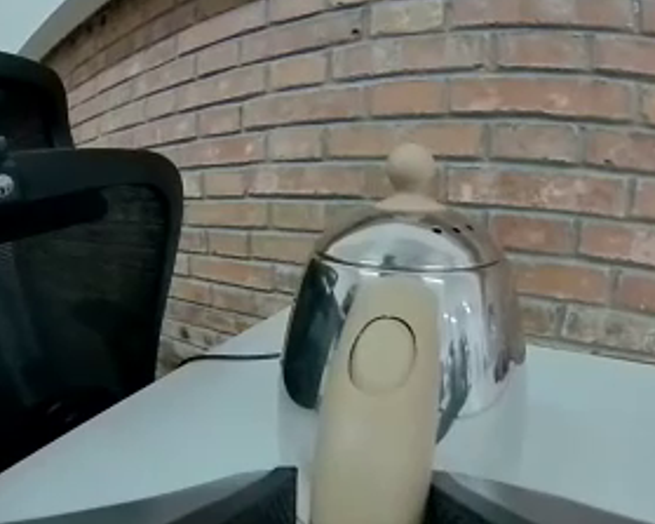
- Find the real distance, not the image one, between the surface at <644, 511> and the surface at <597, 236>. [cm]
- 33 cm
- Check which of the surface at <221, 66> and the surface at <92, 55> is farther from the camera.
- the surface at <92, 55>
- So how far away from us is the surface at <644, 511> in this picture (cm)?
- 17 cm
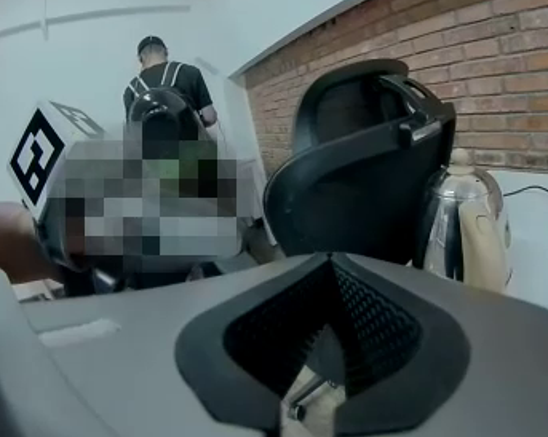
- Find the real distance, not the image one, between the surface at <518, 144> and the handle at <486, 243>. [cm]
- 62 cm
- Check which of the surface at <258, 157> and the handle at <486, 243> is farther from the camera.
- the surface at <258, 157>
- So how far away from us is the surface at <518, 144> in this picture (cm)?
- 47 cm
